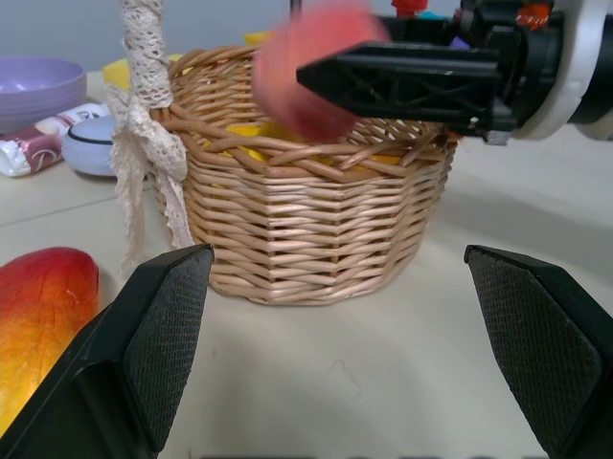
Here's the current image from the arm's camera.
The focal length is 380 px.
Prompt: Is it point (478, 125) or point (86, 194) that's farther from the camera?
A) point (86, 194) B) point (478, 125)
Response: A)

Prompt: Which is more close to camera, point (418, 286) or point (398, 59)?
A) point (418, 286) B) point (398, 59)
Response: B)

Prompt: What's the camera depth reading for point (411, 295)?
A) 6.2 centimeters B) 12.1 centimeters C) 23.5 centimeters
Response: C)

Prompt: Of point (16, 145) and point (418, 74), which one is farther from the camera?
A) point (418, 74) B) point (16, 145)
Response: B)

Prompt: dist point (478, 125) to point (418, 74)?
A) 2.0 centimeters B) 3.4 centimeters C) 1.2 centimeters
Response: B)

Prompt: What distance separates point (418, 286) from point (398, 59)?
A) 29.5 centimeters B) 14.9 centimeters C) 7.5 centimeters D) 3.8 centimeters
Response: B)

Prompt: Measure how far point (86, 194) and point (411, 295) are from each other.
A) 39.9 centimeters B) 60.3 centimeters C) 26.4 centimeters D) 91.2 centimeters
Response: C)

